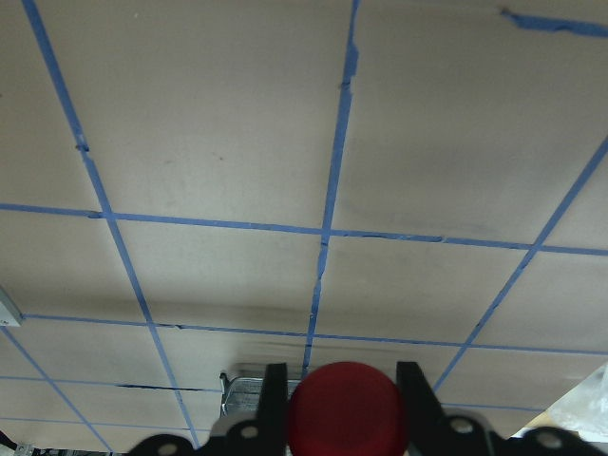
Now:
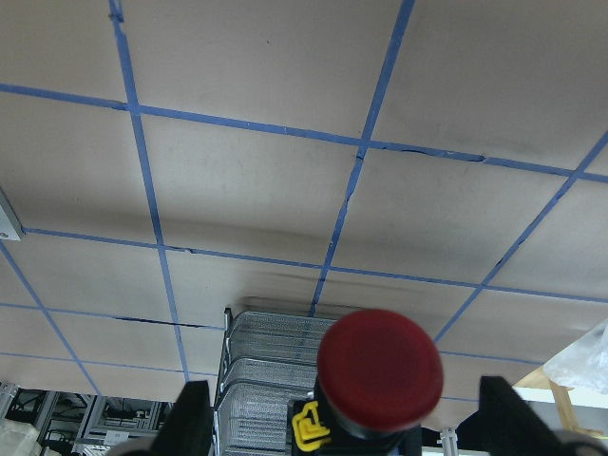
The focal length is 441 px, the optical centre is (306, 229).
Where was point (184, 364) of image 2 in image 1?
[189, 423]
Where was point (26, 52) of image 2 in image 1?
[7, 178]
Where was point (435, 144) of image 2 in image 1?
[393, 230]
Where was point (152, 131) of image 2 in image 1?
[128, 232]
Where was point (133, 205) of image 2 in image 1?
[120, 292]
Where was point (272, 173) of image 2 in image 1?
[244, 260]
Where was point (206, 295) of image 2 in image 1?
[200, 363]
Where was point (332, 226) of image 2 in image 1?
[309, 300]
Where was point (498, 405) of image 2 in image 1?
on the gripper
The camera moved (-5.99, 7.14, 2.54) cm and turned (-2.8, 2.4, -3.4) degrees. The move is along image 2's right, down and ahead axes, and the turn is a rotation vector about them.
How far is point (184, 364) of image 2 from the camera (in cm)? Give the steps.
Same point in image 1: (189, 423)
Lens distortion: small
Without the rotation = (189, 423) rotated by (2.8, -2.4, 3.4) degrees = (161, 392)
Parallax in y = 392 - 364 = 28 px
Pixels from centre = 392 - 229 = 163 px
Depth = (focal length * move down - pixels from centre * move ahead) / parallax = (441 * 7.14 - 163 * 2.54) / 28 = (3148.74 - 414.02) / 28 = 2734.72 / 28 = 97.7 cm
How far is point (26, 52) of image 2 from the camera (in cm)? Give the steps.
Same point in image 1: (7, 178)
Lens distortion: small
Without the rotation = (7, 178) rotated by (2.8, -2.4, 3.4) degrees = (-19, 135)
Parallax in y = 135 - 52 = 83 px
Pixels from centre = 135 - 229 = -94 px
Depth = (focal length * move down - pixels from centre * move ahead) / parallax = (441 * 7.14 - (-94) * 2.54) / 83 = (3148.74 - (-238.76)) / 83 = 3387.5 / 83 = 40.8 cm
